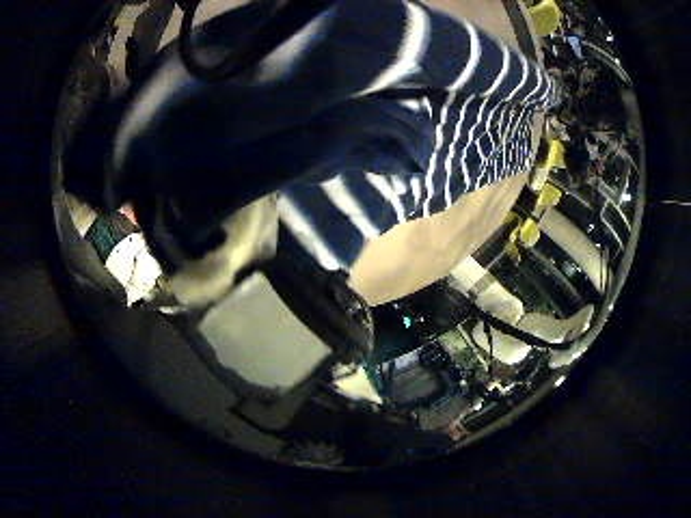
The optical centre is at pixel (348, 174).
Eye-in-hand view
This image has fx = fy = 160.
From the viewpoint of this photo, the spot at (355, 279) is 23.0 cm away.
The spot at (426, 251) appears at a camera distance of 25.7 cm.
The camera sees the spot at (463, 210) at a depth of 24.2 cm.
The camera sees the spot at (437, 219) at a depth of 22.5 cm.
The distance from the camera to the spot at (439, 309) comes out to 40.9 cm.
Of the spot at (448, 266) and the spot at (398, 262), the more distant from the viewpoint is the spot at (448, 266).
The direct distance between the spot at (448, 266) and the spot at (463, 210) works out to 19.6 cm.
